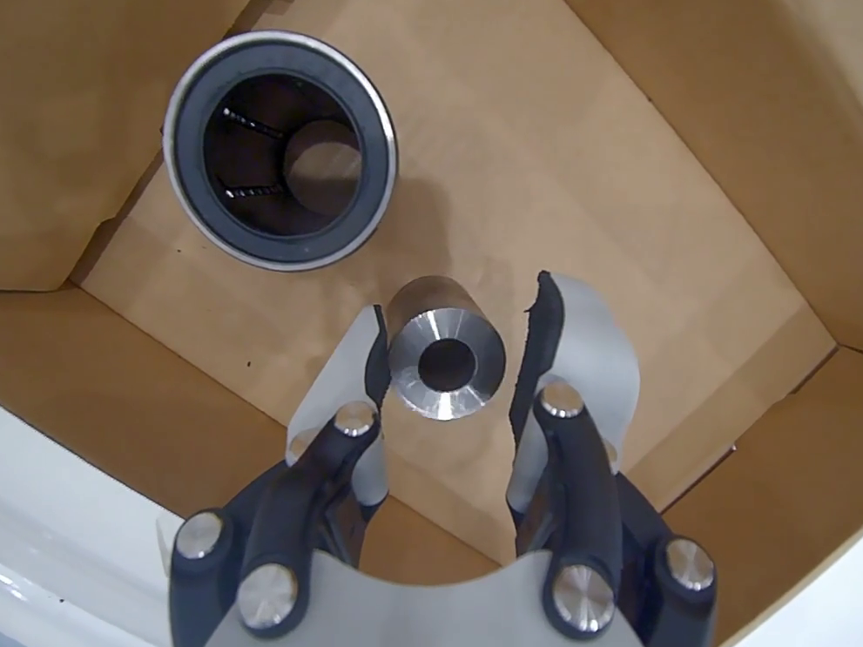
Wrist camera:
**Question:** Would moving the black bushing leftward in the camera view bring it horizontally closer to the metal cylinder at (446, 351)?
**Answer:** no

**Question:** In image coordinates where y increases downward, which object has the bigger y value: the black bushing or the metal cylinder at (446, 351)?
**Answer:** the metal cylinder

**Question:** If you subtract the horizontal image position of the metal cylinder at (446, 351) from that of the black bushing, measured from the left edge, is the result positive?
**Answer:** no

